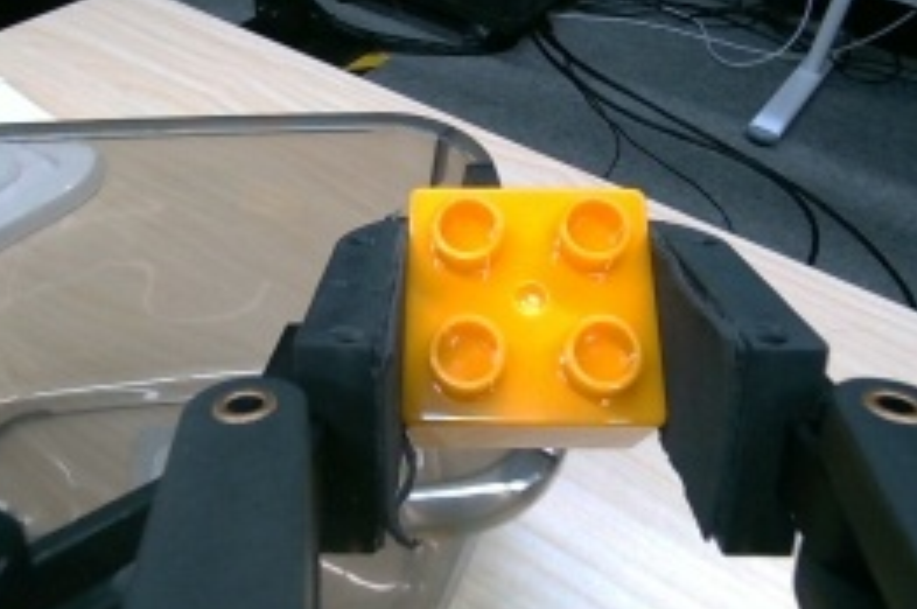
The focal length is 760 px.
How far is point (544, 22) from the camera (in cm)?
202.9
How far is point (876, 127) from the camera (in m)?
1.794
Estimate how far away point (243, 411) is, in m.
0.069
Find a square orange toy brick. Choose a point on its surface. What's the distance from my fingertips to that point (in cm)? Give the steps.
Where the fingertips would meet: at (520, 274), depth ≈ 11.2 cm
Square orange toy brick: at (530, 313), depth ≈ 9.6 cm
Forward = object depth - fingertip depth = 9.6 - 11.2 = -1.6 cm
Right of the fingertips ≈ 0.0 cm
Down from the fingertips ≈ 0.4 cm
Total distance = √(forward² + right² + down²) = √((-1.6)² + 0.0² + 0.4²) = 1.6 cm
